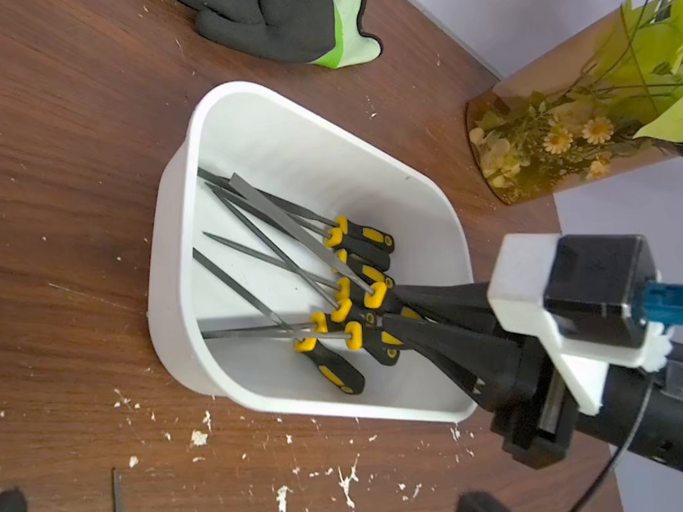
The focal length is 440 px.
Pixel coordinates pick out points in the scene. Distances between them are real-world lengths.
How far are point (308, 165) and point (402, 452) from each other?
217mm

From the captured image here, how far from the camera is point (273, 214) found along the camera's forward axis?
308 mm

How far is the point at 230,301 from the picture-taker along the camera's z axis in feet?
0.88

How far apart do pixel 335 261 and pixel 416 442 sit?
153 mm

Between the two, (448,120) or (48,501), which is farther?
(448,120)

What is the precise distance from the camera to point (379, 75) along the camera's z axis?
481 mm

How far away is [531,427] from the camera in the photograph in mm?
253

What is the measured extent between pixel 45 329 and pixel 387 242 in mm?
265

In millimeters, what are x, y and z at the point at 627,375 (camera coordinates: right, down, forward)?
(131, 53, 251)

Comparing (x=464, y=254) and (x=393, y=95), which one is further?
(x=393, y=95)

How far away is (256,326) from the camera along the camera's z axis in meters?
0.28

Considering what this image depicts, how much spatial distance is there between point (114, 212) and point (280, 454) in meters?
0.17

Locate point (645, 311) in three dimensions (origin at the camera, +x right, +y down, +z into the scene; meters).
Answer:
(0.103, 0.018, 0.186)

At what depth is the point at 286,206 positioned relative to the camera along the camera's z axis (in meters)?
0.32

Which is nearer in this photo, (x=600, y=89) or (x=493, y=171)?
(x=600, y=89)

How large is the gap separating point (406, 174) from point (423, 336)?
4.50 inches

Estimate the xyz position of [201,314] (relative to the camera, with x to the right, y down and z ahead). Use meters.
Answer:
(-0.085, 0.033, 0.250)

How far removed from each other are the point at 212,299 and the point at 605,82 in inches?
18.13

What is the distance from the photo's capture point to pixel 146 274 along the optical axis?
230 mm

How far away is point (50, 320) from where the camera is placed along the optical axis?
0.612ft

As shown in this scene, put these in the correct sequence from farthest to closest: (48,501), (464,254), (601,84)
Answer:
(601,84) → (464,254) → (48,501)

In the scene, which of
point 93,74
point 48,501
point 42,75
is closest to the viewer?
point 48,501

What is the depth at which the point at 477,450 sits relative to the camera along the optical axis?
1.442 ft
